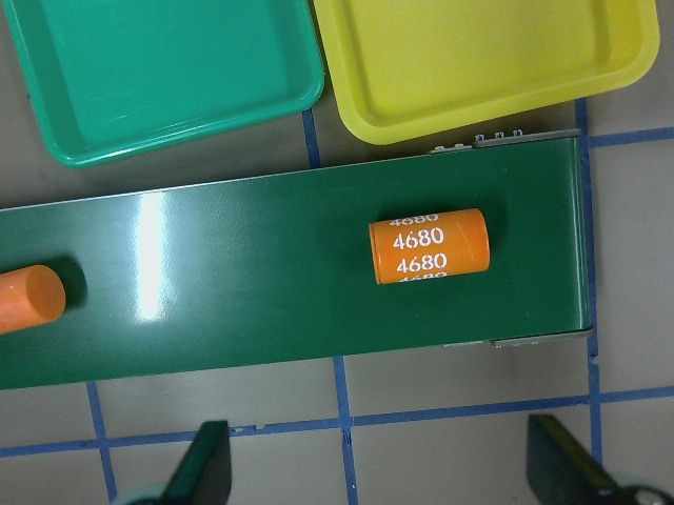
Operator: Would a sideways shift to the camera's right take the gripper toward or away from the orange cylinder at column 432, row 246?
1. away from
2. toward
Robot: 2.
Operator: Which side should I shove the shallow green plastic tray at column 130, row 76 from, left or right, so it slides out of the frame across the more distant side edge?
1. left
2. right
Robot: 1.
